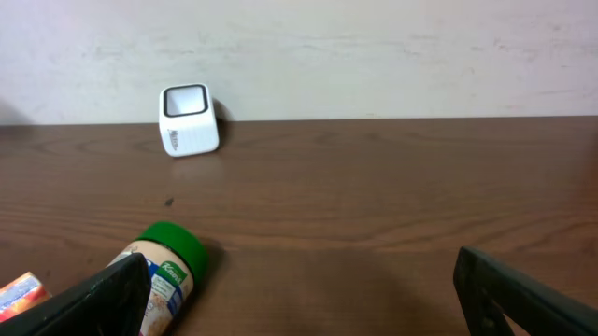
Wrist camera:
Need the farther of pixel x=401, y=158 and pixel x=595, y=106 from the camera. Pixel x=595, y=106.
In three-dimensional space, how far apart are pixel x=511, y=41 and pixel x=313, y=126? 363 millimetres.
What's the depth of pixel x=48, y=92 in this frame? 613 millimetres.
Taking depth into account, what's the distance between pixel x=81, y=262 and pixel x=507, y=190? 502 millimetres.
how much further back is pixel x=313, y=126 compared to pixel x=507, y=190 196 millimetres.
